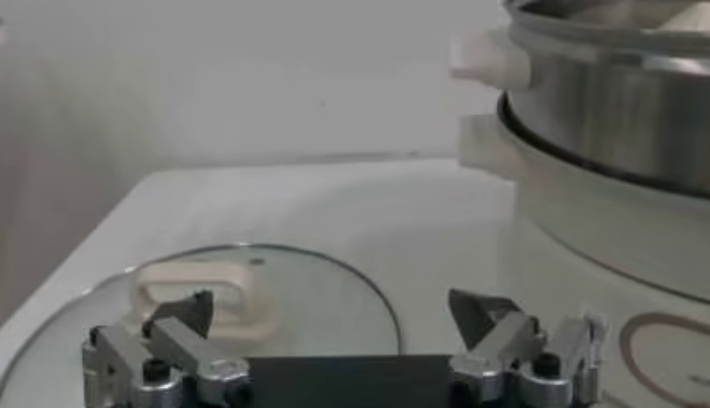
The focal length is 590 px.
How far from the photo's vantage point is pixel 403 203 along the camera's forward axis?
612 mm

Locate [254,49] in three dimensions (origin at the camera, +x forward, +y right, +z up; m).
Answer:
(0.676, -0.119, 0.182)

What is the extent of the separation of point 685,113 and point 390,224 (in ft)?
1.104

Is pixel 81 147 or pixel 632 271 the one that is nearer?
pixel 632 271

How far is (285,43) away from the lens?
67.1 centimetres

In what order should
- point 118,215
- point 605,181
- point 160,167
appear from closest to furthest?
point 605,181 < point 118,215 < point 160,167

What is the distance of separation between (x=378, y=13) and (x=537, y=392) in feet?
1.826

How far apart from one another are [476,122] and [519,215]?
69 millimetres

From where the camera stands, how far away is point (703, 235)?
10.99 inches

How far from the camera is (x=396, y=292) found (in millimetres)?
477

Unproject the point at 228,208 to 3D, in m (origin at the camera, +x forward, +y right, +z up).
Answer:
(0.628, -0.138, -0.004)

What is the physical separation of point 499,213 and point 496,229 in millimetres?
32

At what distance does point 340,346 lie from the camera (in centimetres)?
41.6

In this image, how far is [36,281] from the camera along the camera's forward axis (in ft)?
2.753

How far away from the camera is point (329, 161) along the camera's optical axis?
727 mm

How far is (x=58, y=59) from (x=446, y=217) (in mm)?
509

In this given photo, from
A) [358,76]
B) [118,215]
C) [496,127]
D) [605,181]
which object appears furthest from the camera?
[358,76]

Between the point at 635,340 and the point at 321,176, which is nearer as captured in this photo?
the point at 635,340

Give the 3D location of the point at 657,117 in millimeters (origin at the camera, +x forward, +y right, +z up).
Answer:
(270, 133, 39)

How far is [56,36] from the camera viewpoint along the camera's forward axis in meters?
0.681

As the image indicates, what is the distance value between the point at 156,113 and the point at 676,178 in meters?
0.601

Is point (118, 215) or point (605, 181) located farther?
point (118, 215)

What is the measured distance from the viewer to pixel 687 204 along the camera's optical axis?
275 mm
